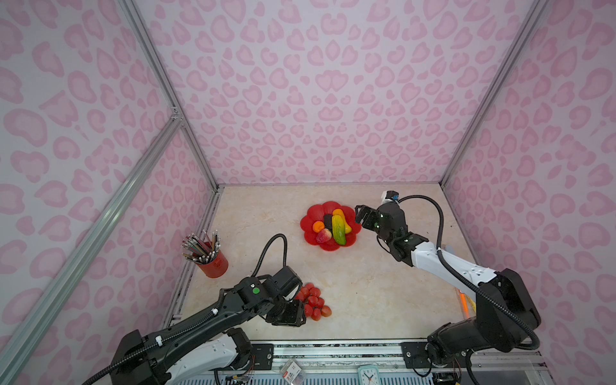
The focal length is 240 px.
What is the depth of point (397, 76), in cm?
88.2
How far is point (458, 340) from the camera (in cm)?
58.0
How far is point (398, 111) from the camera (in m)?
0.980
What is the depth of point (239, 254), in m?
0.994
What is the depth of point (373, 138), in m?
1.078
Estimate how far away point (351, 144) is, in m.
1.095
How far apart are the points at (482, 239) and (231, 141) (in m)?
1.163
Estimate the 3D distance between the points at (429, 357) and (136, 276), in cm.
93.8
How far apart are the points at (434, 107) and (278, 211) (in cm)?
79.4
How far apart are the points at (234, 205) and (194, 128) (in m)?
0.381
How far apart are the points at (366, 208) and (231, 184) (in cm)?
78.9
